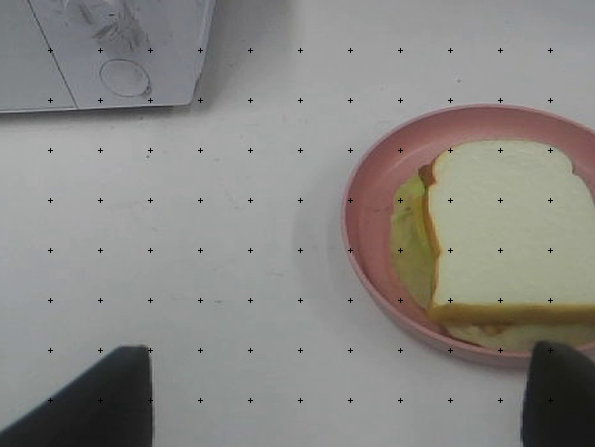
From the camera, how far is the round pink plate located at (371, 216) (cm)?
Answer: 44.2 centimeters
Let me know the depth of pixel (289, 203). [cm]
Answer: 47.2 centimeters
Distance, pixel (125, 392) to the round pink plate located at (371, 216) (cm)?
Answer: 34.6 centimeters
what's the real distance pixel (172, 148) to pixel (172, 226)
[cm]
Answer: 8.3 centimeters
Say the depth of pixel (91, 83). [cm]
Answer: 51.3 centimeters
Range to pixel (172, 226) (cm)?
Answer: 46.8 centimeters
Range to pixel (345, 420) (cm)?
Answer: 36.4 centimeters
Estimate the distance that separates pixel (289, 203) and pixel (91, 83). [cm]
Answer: 18.3 centimeters
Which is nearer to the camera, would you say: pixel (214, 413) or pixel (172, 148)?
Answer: Pixel (214, 413)
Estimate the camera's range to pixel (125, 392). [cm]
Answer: 10.6 centimeters
